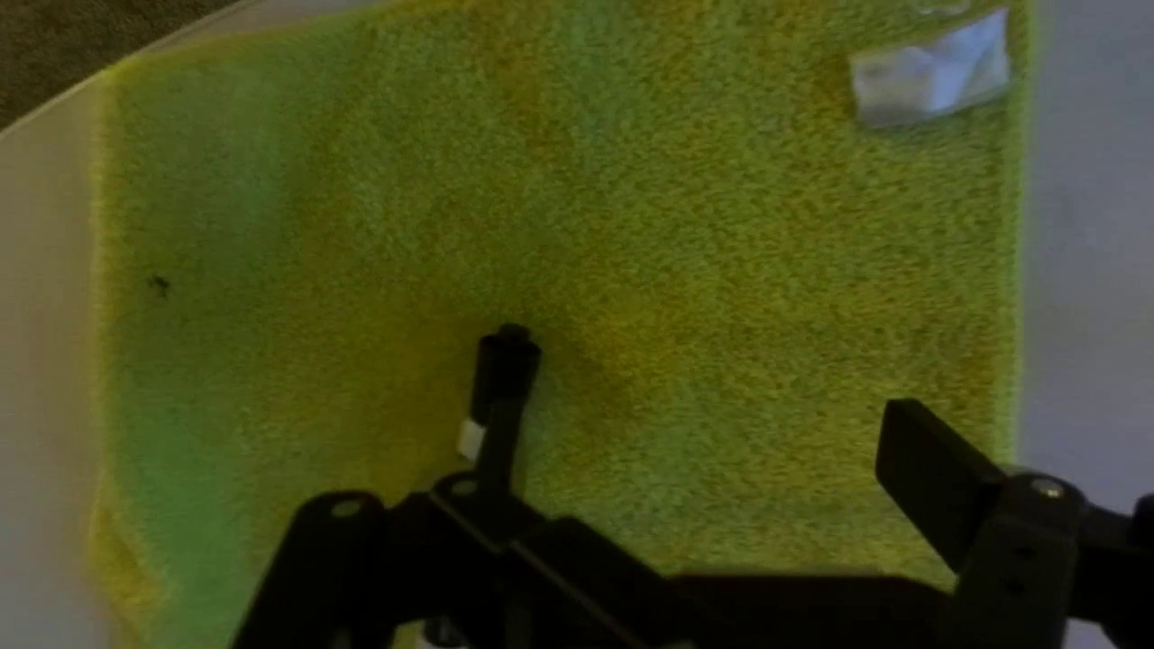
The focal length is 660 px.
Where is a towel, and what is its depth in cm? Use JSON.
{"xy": [402, 174], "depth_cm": 20.1}
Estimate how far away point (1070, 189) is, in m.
0.17
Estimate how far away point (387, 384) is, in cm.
21.9
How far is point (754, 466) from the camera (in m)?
0.20
